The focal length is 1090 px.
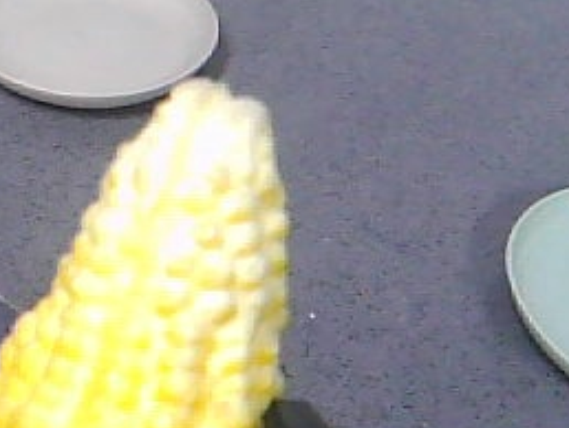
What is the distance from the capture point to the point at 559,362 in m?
0.637

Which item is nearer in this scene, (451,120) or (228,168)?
(228,168)

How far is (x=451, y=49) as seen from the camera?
2.890 ft

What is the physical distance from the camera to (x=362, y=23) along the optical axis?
89.5 centimetres

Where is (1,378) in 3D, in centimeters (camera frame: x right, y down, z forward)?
(-2.9, 1.7, 11.1)

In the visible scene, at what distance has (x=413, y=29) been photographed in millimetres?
896

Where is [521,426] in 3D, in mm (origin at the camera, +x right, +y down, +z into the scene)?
(125, 114, 614)

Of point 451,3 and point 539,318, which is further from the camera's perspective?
point 451,3

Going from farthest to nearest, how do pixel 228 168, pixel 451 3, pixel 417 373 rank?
pixel 451 3 → pixel 417 373 → pixel 228 168

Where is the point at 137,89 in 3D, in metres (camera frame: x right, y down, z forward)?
(-0.103, -0.089, 0.769)

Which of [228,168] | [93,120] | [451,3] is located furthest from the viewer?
[451,3]

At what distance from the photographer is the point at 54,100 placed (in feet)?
2.478

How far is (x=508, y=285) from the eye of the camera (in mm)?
692

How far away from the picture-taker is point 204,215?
0.353ft

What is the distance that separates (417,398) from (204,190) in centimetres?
52.4

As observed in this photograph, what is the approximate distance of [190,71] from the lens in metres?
0.803

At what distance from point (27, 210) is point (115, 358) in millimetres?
600

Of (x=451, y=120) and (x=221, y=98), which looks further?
(x=451, y=120)

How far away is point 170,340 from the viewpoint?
0.341 ft

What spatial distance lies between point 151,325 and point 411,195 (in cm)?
64.7

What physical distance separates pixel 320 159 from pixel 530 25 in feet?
0.858

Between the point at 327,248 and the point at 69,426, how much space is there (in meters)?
0.594
